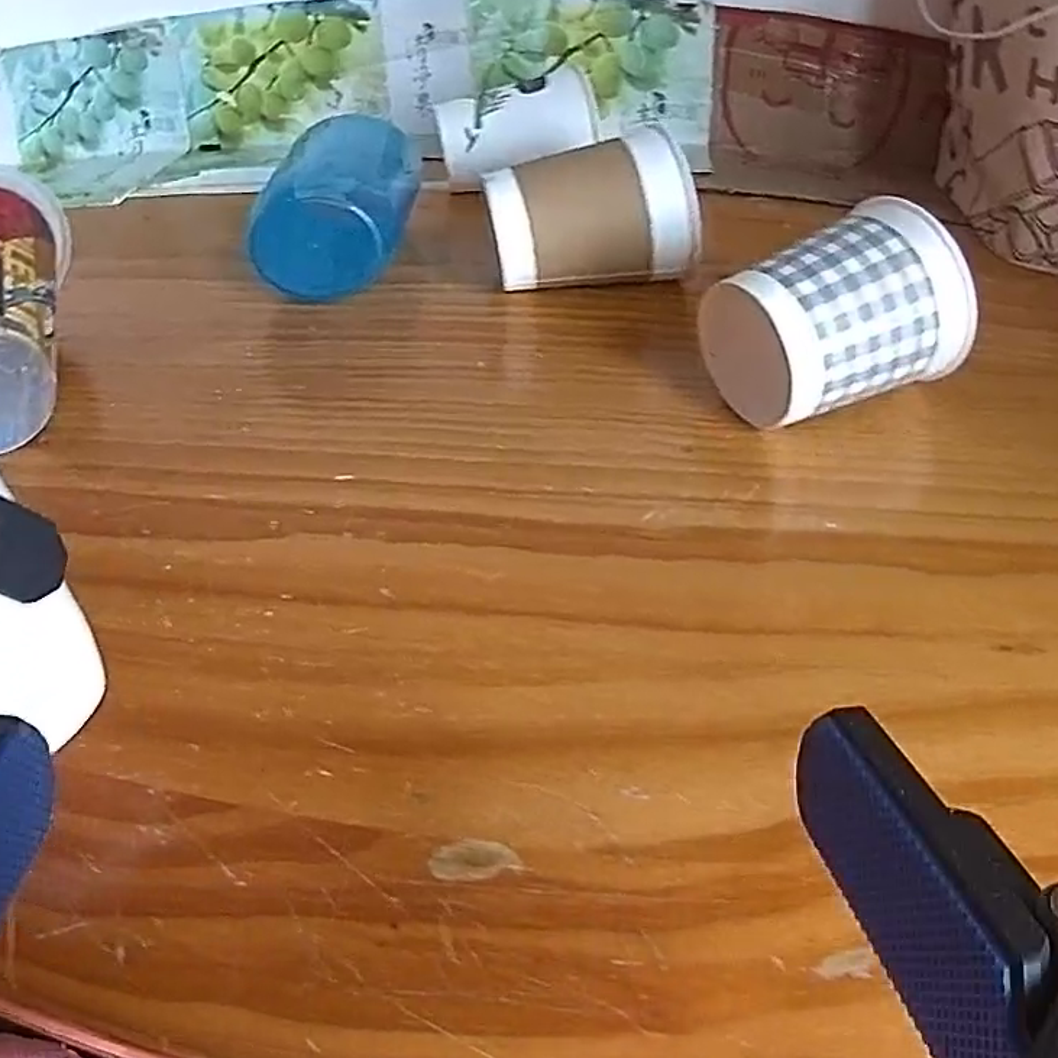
i wonder if the brown paper cup seen at (612,210) is wider than 3.5 cm
True or false?
Answer:
True.
Find which of the brown paper cup seen at (612,210) and the white cup seen at (861,309) lies farther from the camera. Use a full sentence.
Answer:
Of the brown paper cup seen at (612,210) and the white cup seen at (861,309), the one with the larger depth is the brown paper cup.
